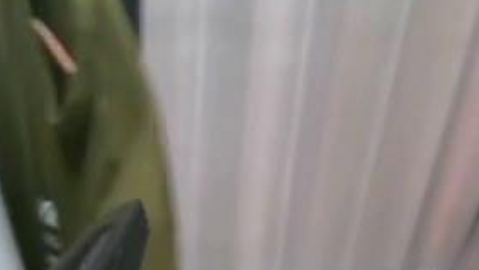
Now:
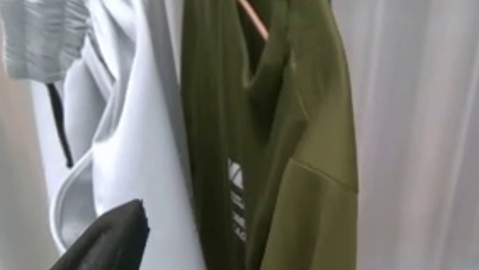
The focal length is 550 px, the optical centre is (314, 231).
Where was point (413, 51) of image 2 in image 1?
[237, 79]
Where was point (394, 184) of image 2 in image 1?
[228, 208]
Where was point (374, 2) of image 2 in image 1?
[195, 30]
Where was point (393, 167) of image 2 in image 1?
[225, 192]
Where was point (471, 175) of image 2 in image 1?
[301, 197]
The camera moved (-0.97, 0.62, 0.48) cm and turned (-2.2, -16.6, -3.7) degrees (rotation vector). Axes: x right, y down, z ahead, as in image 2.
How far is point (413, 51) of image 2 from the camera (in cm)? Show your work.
Same point in image 1: (237, 79)
Lens distortion: small
With the camera's turn undone = (237, 79) rotated by (2.2, 16.6, 3.7) degrees = (408, 56)
Parallax in x = 408 - 413 = -5 px, too small to triangulate
Depth ≈ 111.4 cm
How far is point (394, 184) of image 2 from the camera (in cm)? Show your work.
Same point in image 1: (228, 208)
Lens distortion: small
With the camera's turn undone = (228, 208) rotated by (2.2, 16.6, 3.7) degrees = (391, 186)
Parallax in x = 391 - 394 = -3 px, too small to triangulate
Depth ≈ 132.0 cm
